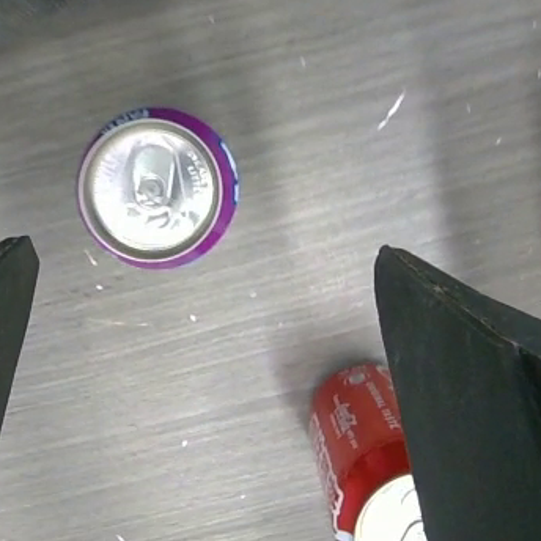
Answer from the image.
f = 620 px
Query: Checking alignment with the red-and-white can at [357, 437]: does the arm go left or right?
Result: right
Query: So is the purple can at [158, 186] left of the fingers, or right of them?
Result: left
Query: How far does the camera sit from the red-and-white can at [357, 437]?
Result: approximately 263mm
